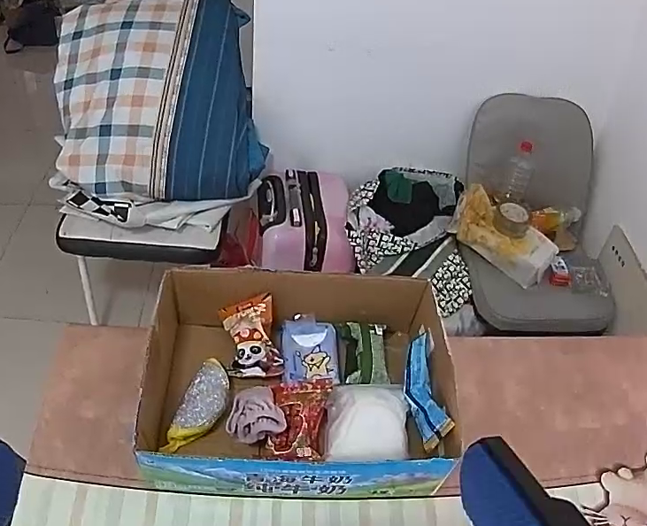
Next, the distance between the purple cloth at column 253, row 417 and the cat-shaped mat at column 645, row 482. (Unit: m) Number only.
0.553

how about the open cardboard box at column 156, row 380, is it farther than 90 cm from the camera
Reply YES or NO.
NO

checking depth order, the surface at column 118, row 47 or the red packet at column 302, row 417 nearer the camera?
red packet at column 302, row 417

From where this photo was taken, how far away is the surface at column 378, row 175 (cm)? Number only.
146.6

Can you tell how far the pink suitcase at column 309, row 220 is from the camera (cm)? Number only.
127.2

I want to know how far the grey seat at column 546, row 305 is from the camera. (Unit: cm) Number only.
125.3

